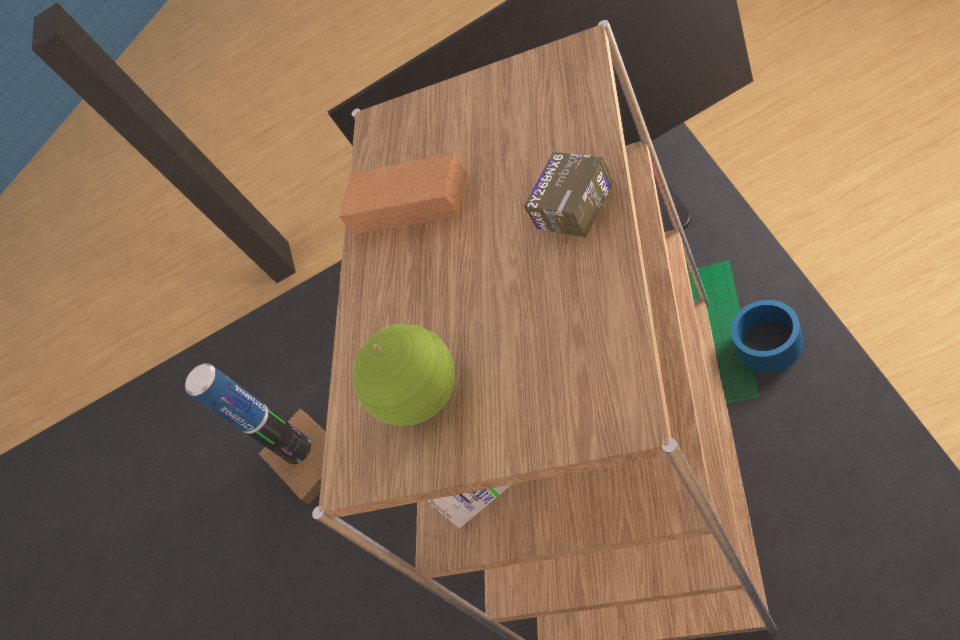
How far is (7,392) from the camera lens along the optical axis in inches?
117.38

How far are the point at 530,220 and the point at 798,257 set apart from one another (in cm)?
140.9

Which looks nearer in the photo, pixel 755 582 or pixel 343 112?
pixel 755 582

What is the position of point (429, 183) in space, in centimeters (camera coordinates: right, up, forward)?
(-4.9, 13.2, 82.8)

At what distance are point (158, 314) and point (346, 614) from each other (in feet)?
6.121

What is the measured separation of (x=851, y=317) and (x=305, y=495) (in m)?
1.235

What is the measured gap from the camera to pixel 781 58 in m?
2.360

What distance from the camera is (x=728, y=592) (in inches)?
42.21

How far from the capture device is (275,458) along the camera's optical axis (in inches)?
58.01

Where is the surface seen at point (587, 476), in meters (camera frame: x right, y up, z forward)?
(0.104, -0.152, 0.834)

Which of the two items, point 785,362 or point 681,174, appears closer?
point 785,362

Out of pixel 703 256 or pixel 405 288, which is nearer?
pixel 405 288

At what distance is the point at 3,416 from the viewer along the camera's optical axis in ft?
9.577

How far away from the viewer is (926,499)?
105.3 centimetres

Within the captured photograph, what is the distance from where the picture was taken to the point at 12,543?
166.1cm

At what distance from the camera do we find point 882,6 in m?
2.312

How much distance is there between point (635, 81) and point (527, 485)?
2.234 feet
